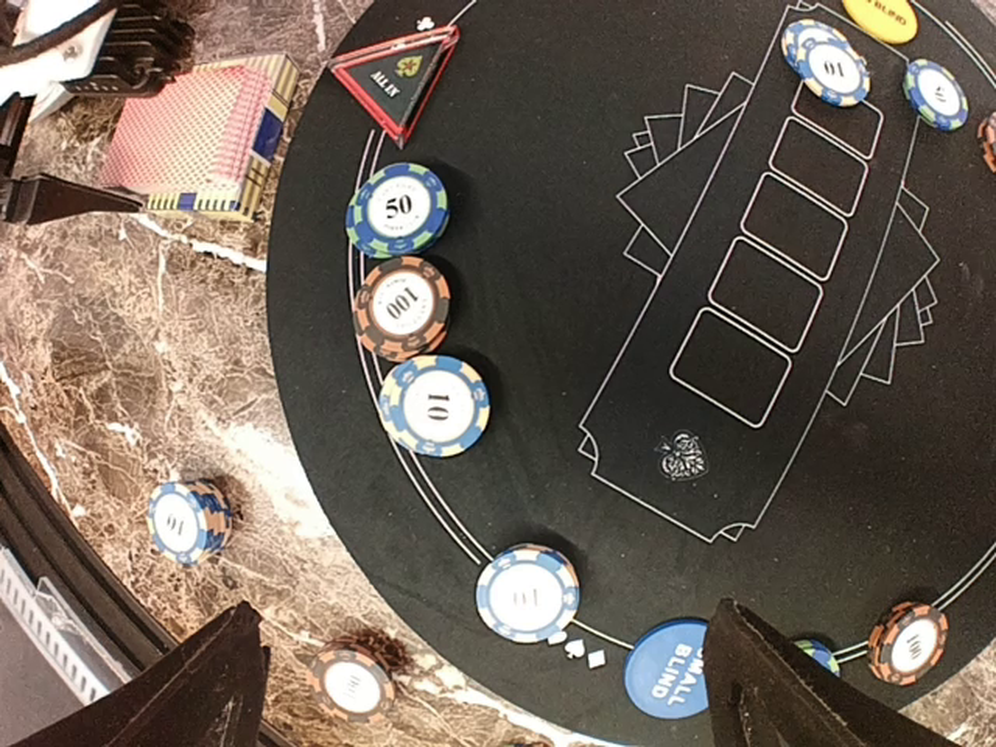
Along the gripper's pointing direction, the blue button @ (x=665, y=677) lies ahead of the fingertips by 6 cm.
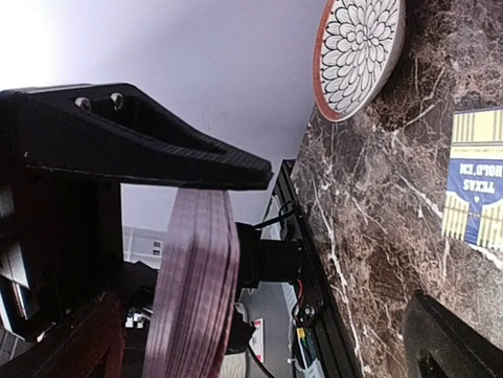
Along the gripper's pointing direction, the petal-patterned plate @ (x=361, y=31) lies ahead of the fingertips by 37 cm.
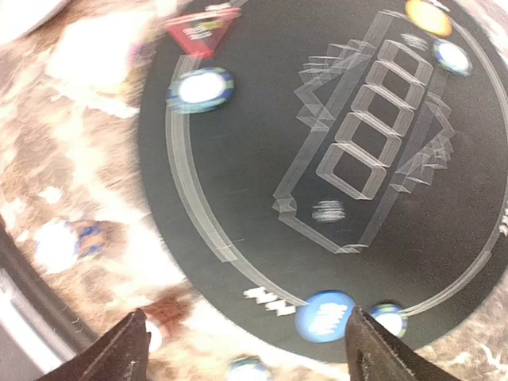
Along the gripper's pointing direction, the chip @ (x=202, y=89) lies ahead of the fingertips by 18 cm.
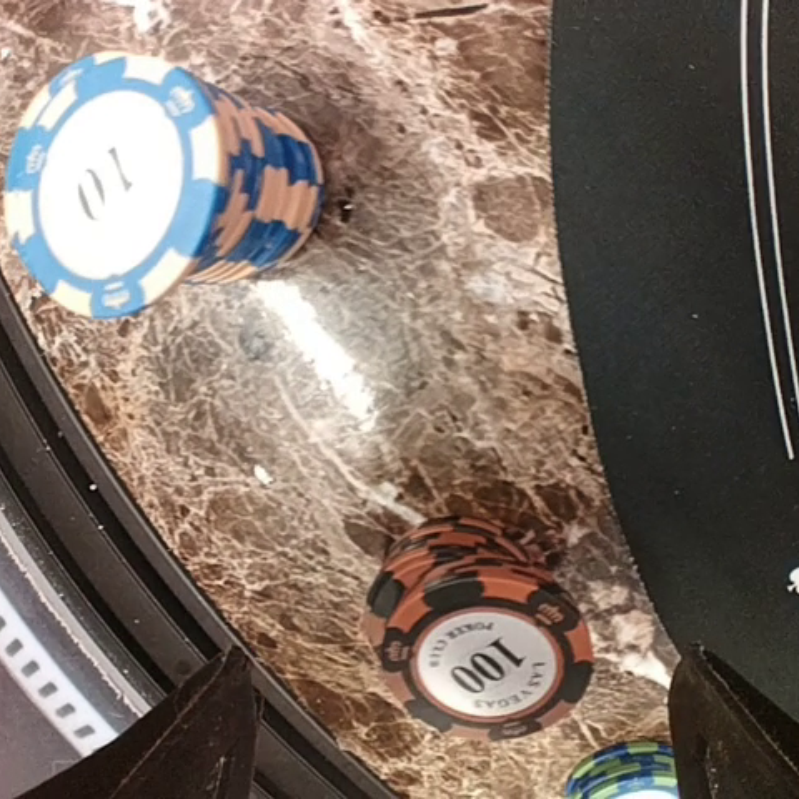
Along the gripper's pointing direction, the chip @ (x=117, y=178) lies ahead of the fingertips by 1 cm.
